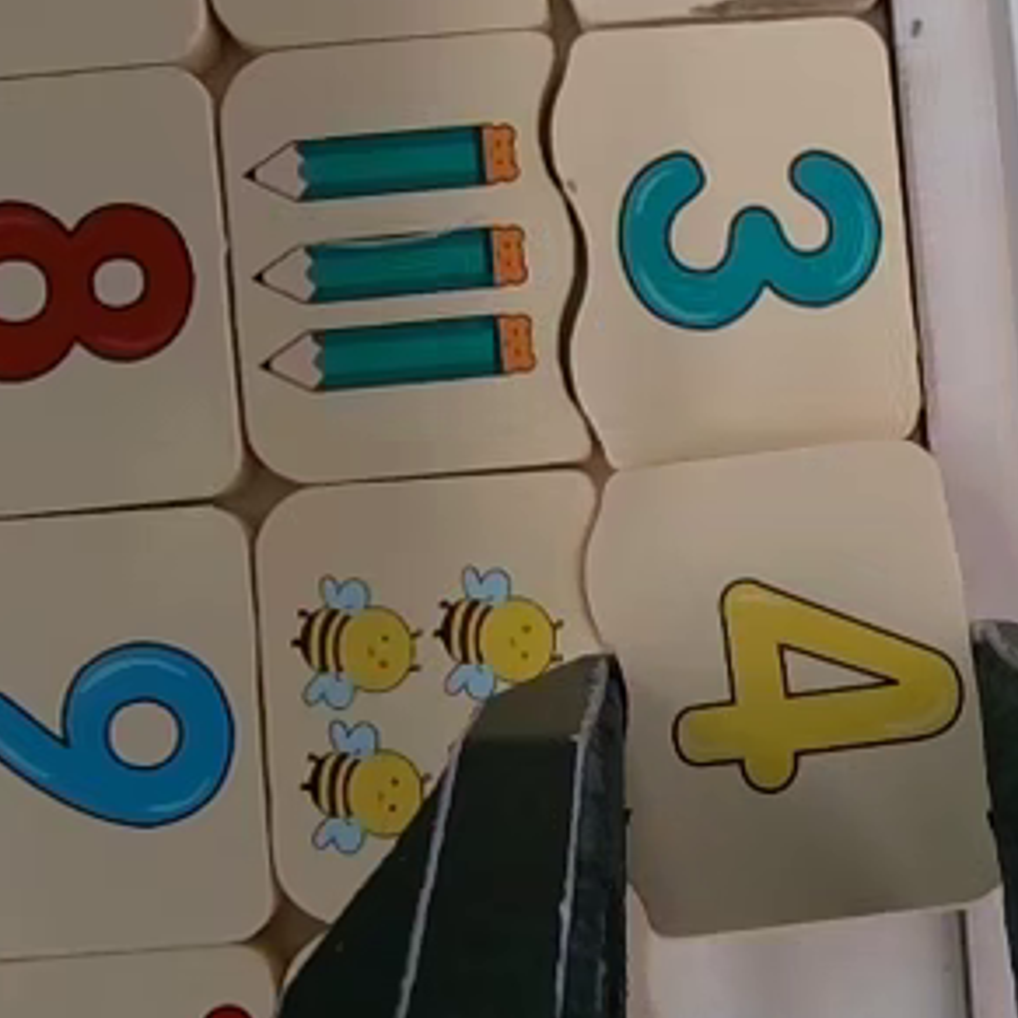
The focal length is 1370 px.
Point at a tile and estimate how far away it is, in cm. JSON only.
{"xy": [393, 197], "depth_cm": 11.0}
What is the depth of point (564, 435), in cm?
11.1
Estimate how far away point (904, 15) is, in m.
0.112
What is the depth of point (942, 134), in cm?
11.3
